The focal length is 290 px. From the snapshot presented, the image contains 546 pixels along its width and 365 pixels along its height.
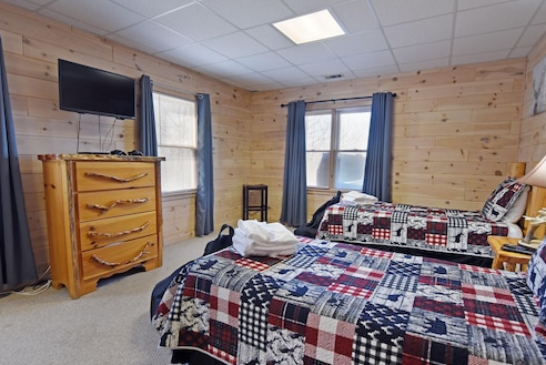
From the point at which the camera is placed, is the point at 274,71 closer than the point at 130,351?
No

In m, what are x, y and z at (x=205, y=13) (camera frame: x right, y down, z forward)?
(-0.58, -1.44, 2.57)

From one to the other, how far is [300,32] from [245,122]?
2401mm

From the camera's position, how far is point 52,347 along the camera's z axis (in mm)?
1731

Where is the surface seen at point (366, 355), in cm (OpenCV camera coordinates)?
(33, 61, 102)

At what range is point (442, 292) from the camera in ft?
4.27

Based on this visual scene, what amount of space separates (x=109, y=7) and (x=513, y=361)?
327cm

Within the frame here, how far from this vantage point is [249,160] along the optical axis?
211 inches

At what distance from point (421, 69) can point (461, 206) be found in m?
1.90

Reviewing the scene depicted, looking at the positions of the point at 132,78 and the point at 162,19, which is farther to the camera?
the point at 132,78

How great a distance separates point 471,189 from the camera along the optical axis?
3874mm

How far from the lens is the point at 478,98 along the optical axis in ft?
12.5

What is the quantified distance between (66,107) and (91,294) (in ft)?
5.34

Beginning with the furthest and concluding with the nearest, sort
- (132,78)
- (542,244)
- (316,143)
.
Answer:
(316,143) > (132,78) > (542,244)

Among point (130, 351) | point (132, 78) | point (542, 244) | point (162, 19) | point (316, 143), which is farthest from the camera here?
point (316, 143)

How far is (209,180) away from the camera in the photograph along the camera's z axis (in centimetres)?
426

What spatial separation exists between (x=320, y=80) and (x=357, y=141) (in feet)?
3.59

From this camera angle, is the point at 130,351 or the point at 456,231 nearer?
the point at 130,351

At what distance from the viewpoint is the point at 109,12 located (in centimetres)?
255

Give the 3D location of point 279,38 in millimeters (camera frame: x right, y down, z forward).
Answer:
(59, -1457, 3050)

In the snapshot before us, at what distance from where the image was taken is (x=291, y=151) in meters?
4.86

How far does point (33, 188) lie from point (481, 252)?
13.3 ft

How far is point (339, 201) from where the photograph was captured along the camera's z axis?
3746mm
